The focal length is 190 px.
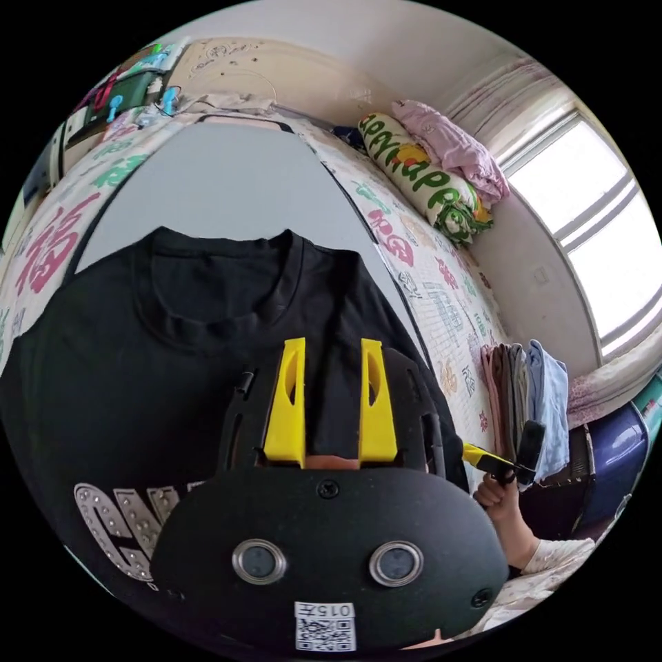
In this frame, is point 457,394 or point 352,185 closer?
point 457,394

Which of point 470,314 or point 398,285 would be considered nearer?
point 398,285

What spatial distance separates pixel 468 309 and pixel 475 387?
35.4 centimetres

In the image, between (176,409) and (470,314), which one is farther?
(470,314)

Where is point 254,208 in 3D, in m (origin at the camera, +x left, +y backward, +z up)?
(0.141, -0.287, 0.233)

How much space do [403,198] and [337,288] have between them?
104.7 cm

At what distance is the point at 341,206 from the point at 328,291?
0.31 m

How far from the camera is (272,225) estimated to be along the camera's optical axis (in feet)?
0.95

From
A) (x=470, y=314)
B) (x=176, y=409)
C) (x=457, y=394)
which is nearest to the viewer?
(x=176, y=409)

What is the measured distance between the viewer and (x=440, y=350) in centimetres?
41.1

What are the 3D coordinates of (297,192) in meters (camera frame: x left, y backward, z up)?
(0.081, -0.369, 0.333)

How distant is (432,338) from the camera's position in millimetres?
407

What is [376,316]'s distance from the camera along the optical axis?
0.29 metres

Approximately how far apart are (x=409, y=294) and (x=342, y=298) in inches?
8.87

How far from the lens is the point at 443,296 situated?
0.55 metres

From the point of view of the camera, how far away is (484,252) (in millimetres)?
1161

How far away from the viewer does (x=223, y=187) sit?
27.5cm

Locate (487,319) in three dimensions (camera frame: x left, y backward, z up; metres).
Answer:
(-0.824, -0.832, 0.097)

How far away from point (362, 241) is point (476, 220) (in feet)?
4.09

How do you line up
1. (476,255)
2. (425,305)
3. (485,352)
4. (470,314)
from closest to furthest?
1. (425,305)
2. (485,352)
3. (470,314)
4. (476,255)

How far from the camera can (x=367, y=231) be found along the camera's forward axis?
1.422 ft

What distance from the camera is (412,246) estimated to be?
0.58m

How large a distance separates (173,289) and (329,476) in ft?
0.79
